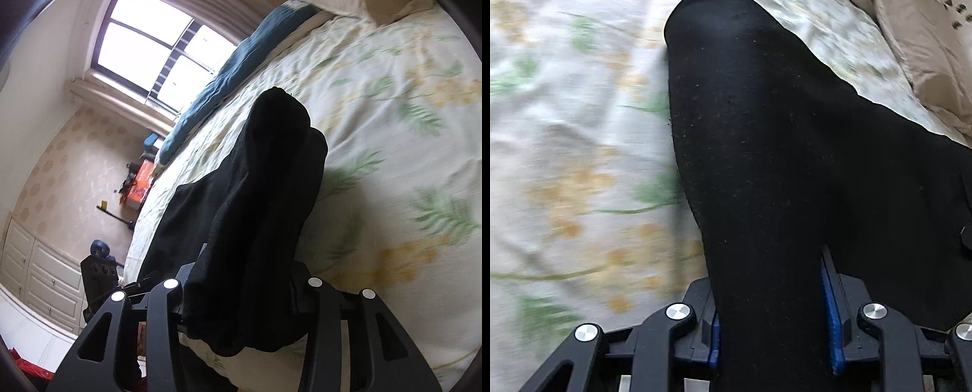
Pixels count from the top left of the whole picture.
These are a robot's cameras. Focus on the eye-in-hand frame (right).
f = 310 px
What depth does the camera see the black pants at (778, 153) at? 11.6 cm.
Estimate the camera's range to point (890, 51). 59.5 cm.
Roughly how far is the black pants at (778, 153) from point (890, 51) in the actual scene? 67.7 cm.
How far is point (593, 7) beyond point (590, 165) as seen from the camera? 3.7 cm.
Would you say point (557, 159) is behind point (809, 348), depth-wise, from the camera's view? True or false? True.
